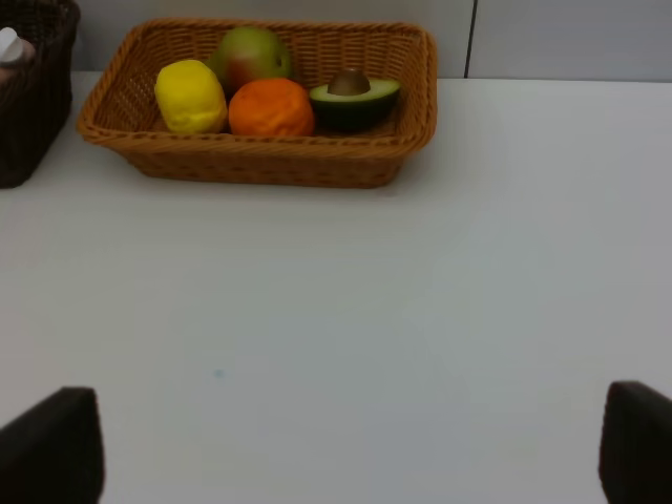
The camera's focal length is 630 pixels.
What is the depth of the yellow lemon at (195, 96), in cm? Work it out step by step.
True size ≈ 5.6 cm
Opposite edges: (159, 104), (223, 91)
Size in the image = sqrt((223 - 159)^2 + (104 - 91)^2) = 65 px
Depth = focal length * true size / size in the image = 630 * 5.6 / 65 = 54.3 cm
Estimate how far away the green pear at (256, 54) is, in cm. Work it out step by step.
True size ≈ 7.0 cm
Opposite edges: (212, 69), (284, 45)
Size in the image = sqrt((284 - 212)^2 + (69 - 45)^2) = 76 px
Depth = focal length * true size / size in the image = 630 * 7.0 / 76 = 58.0 cm
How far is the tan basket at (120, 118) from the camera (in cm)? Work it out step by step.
True size ≈ 29.5 cm
Opposite edges: (88, 98), (436, 106)
Size in the image = sqrt((436 - 88)^2 + (106 - 98)^2) = 348 px
Depth = focal length * true size / size in the image = 630 * 29.5 / 348 = 53.4 cm
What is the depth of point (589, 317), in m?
0.459
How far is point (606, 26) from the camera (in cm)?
61.9
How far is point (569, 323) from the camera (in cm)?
45.6
